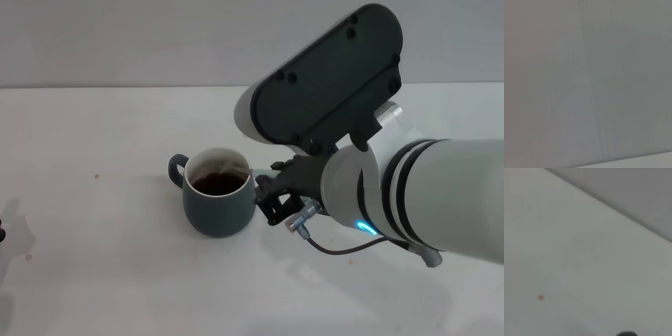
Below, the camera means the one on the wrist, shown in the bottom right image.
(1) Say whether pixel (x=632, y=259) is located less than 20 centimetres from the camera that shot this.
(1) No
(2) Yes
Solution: 1
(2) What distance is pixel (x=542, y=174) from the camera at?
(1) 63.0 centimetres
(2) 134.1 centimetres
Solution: 1
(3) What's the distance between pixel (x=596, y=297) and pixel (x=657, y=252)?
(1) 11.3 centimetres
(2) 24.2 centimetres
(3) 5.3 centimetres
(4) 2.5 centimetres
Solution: 1
